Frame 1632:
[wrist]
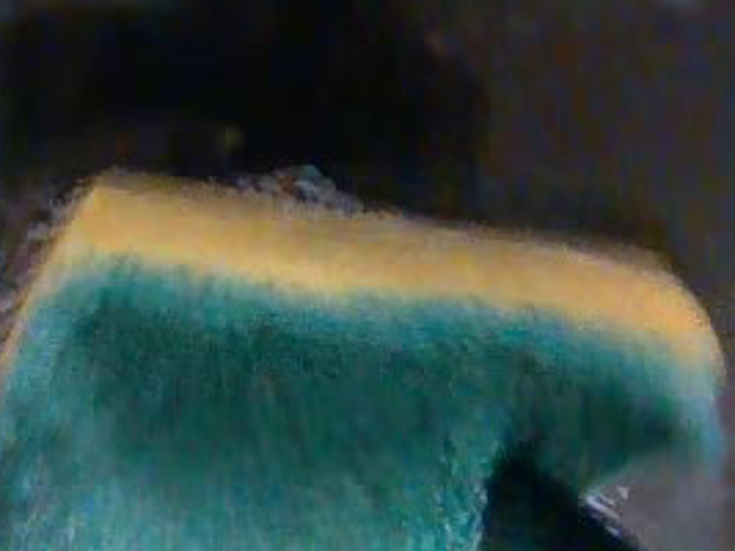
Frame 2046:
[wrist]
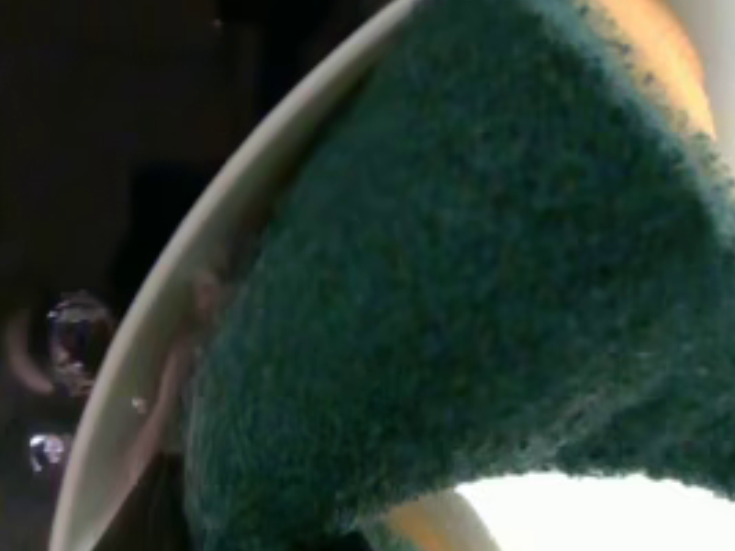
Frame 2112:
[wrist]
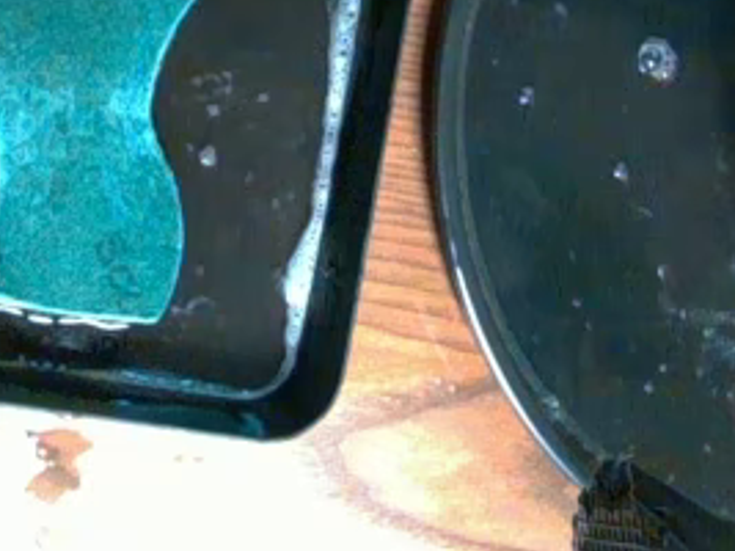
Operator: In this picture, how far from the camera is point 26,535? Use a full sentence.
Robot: Along the camera's viewing axis, point 26,535 is 30.1 centimetres out.
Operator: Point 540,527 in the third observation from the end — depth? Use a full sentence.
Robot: In camera coordinates, point 540,527 in the third observation from the end has a depth of 8.4 centimetres.
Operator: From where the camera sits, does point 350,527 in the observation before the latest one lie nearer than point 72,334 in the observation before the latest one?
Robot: yep
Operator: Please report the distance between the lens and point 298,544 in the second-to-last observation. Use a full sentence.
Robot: Looking through the camera, point 298,544 in the second-to-last observation is about 7.5 centimetres away.
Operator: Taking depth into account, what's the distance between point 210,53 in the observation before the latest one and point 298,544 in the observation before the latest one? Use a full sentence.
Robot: As the crow flies, point 210,53 in the observation before the latest one to point 298,544 in the observation before the latest one is 5.2 centimetres.
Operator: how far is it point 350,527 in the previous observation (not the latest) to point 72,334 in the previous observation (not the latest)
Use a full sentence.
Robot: The real-world distance between point 350,527 in the previous observation (not the latest) and point 72,334 in the previous observation (not the latest) is approximately 4.5 centimetres.
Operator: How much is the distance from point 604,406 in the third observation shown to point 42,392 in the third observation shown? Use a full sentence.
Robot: As the crow flies, point 604,406 in the third observation shown to point 42,392 in the third observation shown is 21.8 centimetres.
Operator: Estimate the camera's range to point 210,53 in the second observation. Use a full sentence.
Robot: The z-distance from the camera to point 210,53 in the second observation is 9.6 centimetres.
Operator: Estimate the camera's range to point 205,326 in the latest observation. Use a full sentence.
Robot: The estimated depth of point 205,326 in the latest observation from the camera is 31.4 centimetres.
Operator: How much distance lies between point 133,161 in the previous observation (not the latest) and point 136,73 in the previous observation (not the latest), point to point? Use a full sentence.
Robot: Measured point to point, point 133,161 in the previous observation (not the latest) and point 136,73 in the previous observation (not the latest) are 1.0 centimetres apart.
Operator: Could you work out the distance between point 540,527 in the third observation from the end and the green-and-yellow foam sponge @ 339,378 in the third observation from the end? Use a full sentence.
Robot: The green-and-yellow foam sponge @ 339,378 in the third observation from the end lies at a distance from point 540,527 in the third observation from the end of about 2.2 centimetres.
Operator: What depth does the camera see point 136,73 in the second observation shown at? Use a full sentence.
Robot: In camera coordinates, point 136,73 in the second observation shown has a depth of 9.6 centimetres.
